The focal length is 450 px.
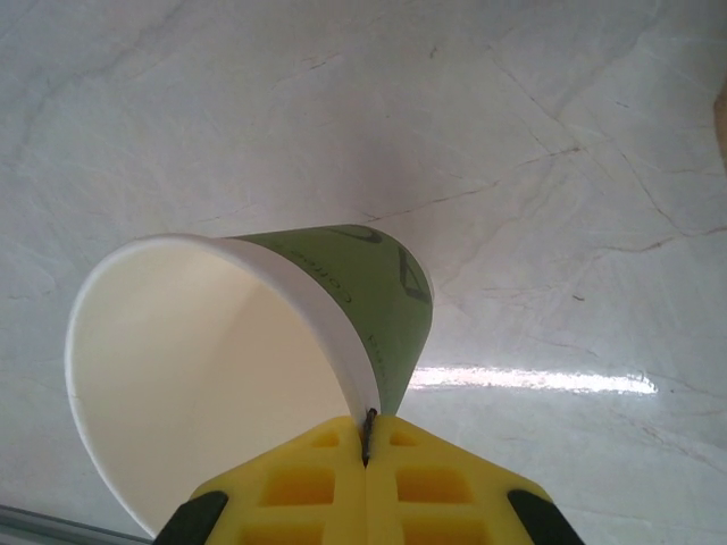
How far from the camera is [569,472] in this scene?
23.2 centimetres

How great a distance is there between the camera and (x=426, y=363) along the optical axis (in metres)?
0.24

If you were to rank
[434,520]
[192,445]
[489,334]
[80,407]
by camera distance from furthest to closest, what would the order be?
[489,334], [192,445], [80,407], [434,520]

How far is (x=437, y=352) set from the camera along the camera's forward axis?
238 millimetres

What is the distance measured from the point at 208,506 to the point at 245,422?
0.10 metres

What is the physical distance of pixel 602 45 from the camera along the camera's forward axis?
17.8 cm

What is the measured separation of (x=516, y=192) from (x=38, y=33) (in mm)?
294

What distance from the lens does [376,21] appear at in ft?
0.67

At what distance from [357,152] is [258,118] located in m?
0.06

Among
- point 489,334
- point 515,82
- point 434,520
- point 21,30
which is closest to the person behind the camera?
point 434,520

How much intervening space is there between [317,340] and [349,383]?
0.01 metres

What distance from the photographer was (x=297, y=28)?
0.711 ft

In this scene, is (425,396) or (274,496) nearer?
(274,496)

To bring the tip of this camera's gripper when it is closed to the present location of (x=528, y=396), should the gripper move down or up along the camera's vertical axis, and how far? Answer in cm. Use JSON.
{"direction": "down", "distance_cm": 2.8}

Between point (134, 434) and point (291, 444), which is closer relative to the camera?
point (291, 444)

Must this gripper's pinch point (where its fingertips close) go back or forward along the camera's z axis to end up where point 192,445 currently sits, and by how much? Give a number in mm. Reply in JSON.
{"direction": "forward", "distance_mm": 47}

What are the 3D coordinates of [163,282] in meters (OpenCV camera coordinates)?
(-0.054, 0.002, 0.123)

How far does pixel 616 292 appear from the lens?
20.1cm

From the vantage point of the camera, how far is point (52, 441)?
14.72 inches

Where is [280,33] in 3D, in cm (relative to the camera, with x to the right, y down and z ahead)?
(-3.9, -11.9, 22.0)

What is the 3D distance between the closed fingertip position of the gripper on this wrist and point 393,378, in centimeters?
2.5

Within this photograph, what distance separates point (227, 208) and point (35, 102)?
0.15m

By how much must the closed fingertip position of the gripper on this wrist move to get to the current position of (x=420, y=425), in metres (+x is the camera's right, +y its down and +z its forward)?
(0.034, 0.051, 0.160)

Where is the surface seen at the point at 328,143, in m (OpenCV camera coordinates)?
(-0.015, -0.066, 0.227)

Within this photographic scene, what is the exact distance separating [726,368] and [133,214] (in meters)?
0.33

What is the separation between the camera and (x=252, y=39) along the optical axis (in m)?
0.23

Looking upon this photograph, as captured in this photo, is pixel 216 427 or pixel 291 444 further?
pixel 216 427
